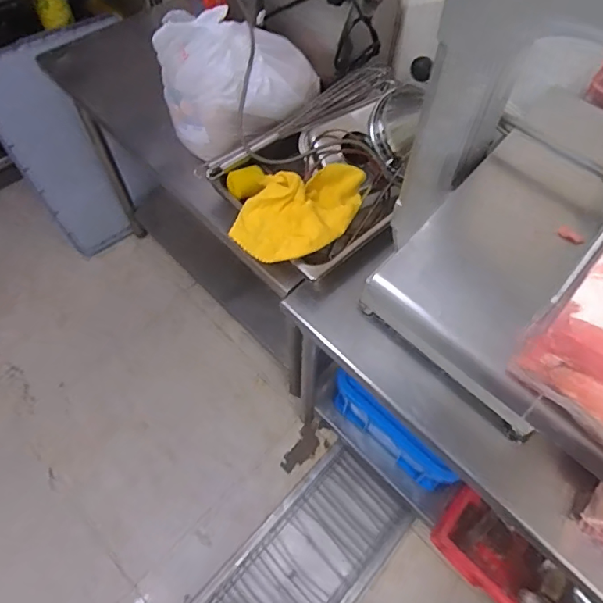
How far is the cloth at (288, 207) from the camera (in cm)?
90.8
